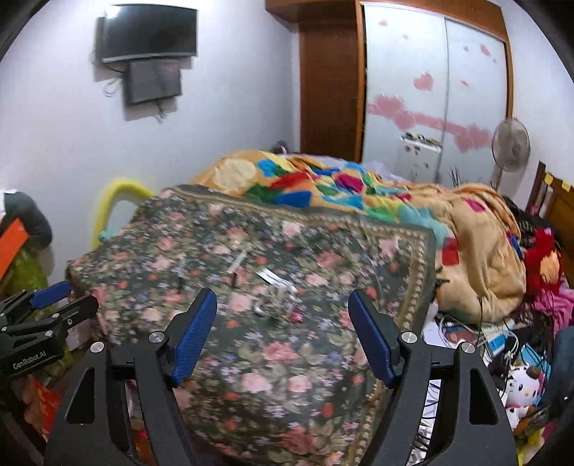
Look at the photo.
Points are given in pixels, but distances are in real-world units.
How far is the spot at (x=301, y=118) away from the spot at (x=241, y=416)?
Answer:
about 301.0 centimeters
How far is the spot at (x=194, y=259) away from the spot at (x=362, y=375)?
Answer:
about 47.5 centimeters
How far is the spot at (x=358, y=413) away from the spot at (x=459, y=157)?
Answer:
about 214.0 centimeters
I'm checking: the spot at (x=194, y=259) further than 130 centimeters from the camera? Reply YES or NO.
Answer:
NO
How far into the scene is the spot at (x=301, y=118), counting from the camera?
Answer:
about 261.1 centimeters
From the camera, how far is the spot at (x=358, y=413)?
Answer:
about 26.0 centimeters
